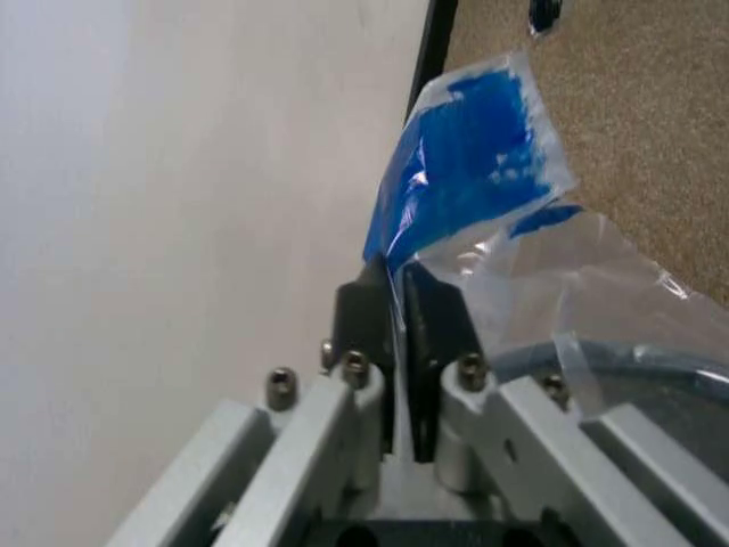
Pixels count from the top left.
Seen from the camera, which is farther off, the point at x=480, y=161 or the spot at pixel x=141, y=366? The more distant is the spot at pixel x=141, y=366.
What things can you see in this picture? I can see a metal gripper with black fingertips, clear plastic with blue patches, a curved tube or cable, a pale smooth surface and a brown speckled surface.
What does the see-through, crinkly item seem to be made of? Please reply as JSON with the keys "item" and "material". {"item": "see-through crinkly item", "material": "thin plastic film"}
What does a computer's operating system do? An operating system manages the computer's hardware and lets other programs run on it.
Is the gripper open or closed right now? The gripper is closed or nearly closed, with its fingertips pinched together.
